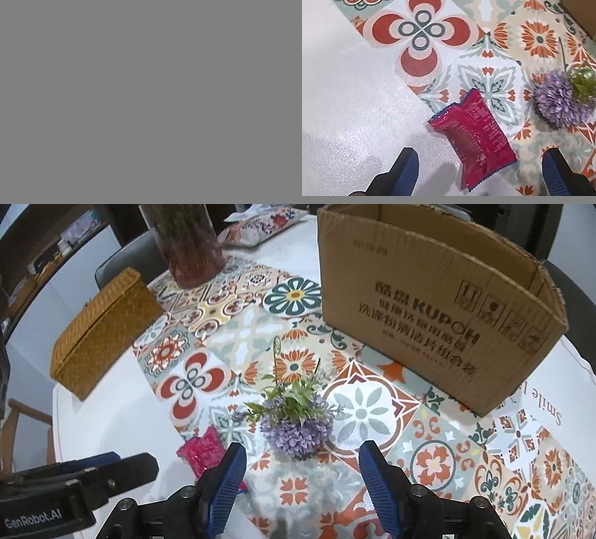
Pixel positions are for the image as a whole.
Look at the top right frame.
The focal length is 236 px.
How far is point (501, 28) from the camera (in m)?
0.26
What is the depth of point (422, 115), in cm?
20.1
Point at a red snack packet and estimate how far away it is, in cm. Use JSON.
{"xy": [473, 136], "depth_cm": 18.5}
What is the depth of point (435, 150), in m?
0.20
